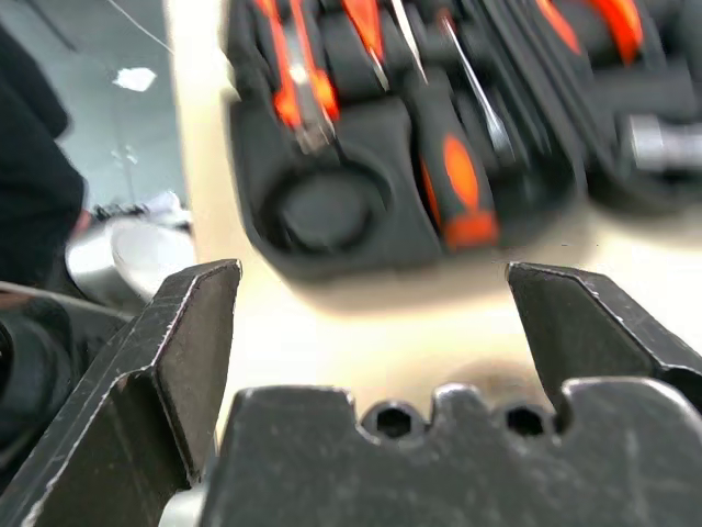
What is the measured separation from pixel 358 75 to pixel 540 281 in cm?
17.0

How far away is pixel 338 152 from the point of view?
0.201 meters

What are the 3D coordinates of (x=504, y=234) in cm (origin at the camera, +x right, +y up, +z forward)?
(6.2, 1.1, 17.0)

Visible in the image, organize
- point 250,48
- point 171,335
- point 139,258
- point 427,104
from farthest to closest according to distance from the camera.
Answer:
point 139,258 → point 250,48 → point 427,104 → point 171,335

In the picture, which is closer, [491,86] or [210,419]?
[210,419]

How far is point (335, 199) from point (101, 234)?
260 millimetres

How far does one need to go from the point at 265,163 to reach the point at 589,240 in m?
0.146

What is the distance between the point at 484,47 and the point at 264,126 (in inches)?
4.68

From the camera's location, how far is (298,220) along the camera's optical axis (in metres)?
0.188

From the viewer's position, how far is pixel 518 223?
0.176m

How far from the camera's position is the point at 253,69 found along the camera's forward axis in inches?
8.78

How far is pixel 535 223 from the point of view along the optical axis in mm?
166

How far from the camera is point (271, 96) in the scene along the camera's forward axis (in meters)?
0.221

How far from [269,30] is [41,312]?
226 millimetres

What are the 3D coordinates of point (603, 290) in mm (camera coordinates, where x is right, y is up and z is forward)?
(43, -5, 72)

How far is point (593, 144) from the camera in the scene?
0.180m

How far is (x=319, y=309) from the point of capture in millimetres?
186

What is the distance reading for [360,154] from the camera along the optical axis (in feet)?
0.638

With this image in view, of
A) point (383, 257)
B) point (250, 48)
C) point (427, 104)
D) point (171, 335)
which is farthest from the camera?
point (250, 48)

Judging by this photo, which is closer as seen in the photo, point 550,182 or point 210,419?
point 210,419

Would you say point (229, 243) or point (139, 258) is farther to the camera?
point (139, 258)

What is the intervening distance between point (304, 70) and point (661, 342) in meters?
0.208

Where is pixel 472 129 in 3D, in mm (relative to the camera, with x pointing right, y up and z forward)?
(60, 63, 204)
